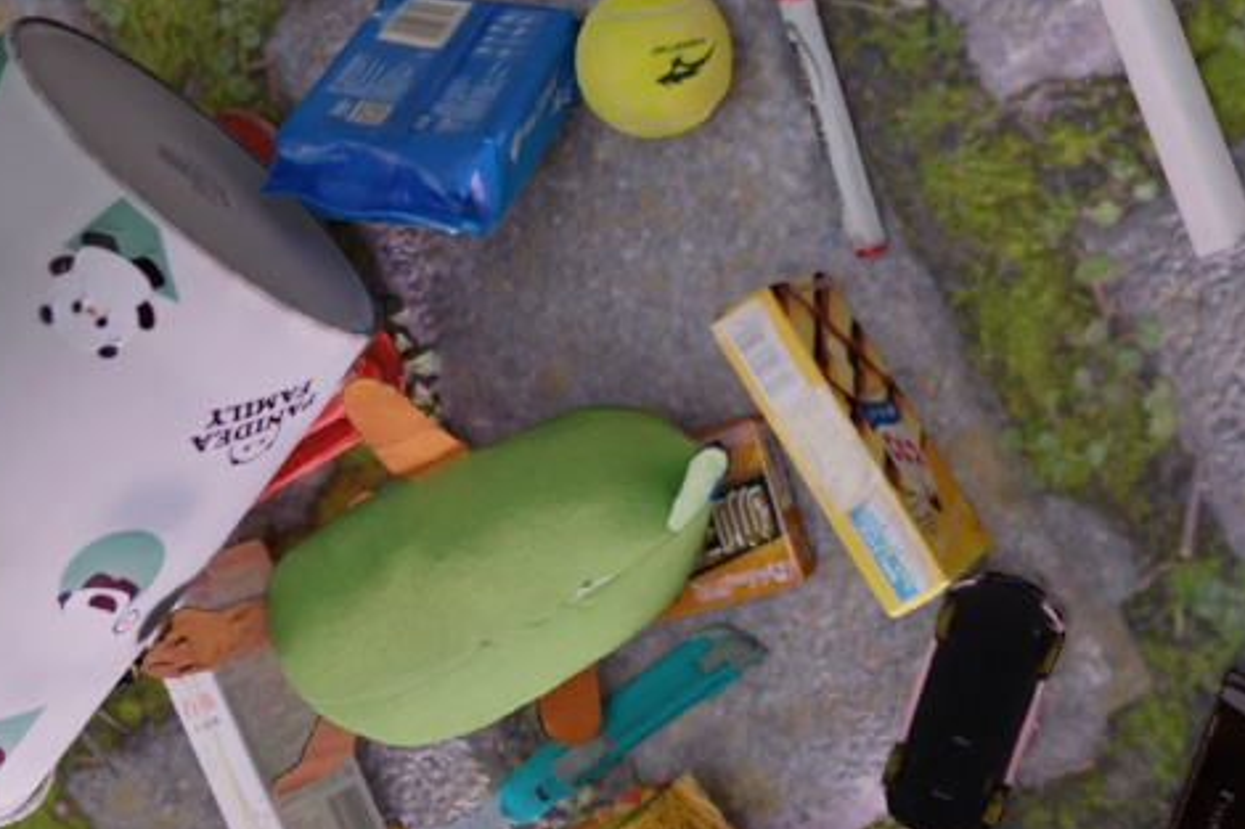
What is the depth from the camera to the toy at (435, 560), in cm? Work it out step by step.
Opposite edges: (587, 408), (287, 794)
Actual size across the line of sight ≈ 20.2 cm
Apparent size = sqrt((587 - 287)^2 + (794 - 408)^2) = 489 px
Focal length ≈ 2430 px
Depth = focal length * actual size / apparent size = 2430 * 20.2 / 489 = 100.4 cm
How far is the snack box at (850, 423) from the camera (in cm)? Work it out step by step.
Opposite edges: (759, 289), (945, 590)
Actual size across the line of sight ≈ 14.5 cm
Apparent size = sqrt((945 - 759)^2 + (590 - 289)^2) = 354 px
Depth = focal length * actual size / apparent size = 2430 * 14.5 / 354 = 99.5 cm
